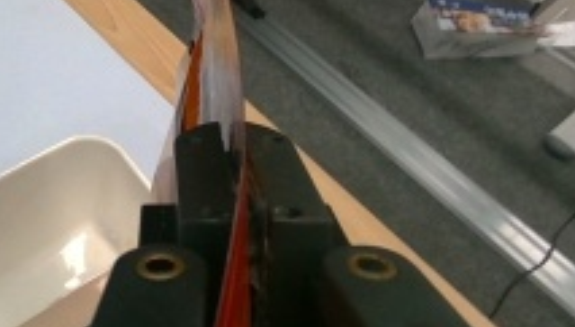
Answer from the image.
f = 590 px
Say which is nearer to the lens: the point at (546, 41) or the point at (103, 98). point at (103, 98)
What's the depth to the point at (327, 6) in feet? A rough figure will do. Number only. 5
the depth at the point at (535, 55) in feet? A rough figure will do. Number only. 5
